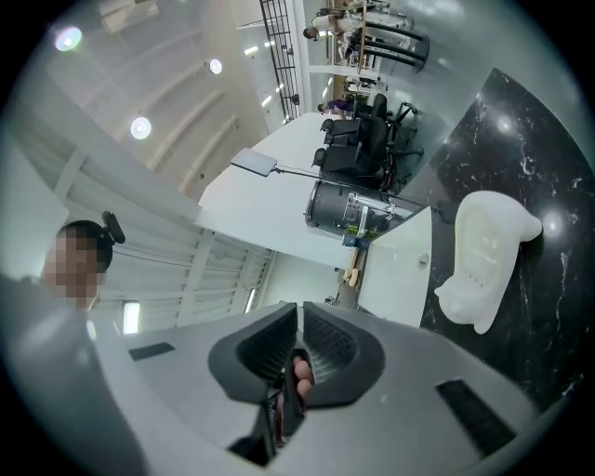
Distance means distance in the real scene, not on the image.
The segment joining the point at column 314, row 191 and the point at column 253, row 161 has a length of 0.76 m.
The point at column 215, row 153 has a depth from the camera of 4.85 m.
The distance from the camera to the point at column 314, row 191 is 1.61 m.
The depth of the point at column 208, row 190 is 2.80 m.
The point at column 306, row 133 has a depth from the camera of 2.97 m.
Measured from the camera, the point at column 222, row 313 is 2.98 m away.
